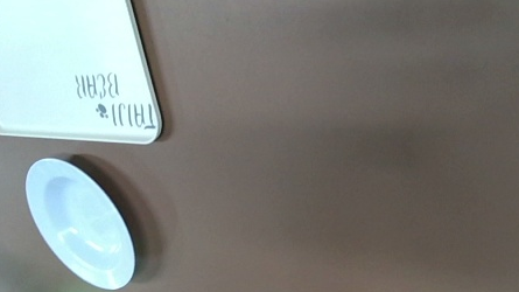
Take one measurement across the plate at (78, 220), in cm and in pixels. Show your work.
True size ≈ 21.6 cm
Edge pixels: (35, 163), (125, 283)
Size in pixels = √((125 - 35)² + (283 - 163)²) = 150 px
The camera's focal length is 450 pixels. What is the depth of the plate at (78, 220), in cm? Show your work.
Distance from the camera = focal length × true size / size in pixels = 450 × 21.6 / 150 = 64.8 cm
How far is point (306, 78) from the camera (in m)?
0.425
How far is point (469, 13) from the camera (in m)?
0.338
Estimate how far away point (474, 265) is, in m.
0.425
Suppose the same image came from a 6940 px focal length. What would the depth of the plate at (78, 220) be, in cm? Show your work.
Distance from the camera = focal length × true size / size in pixels = 6940 × 21.6 / 150 = 999.4 cm
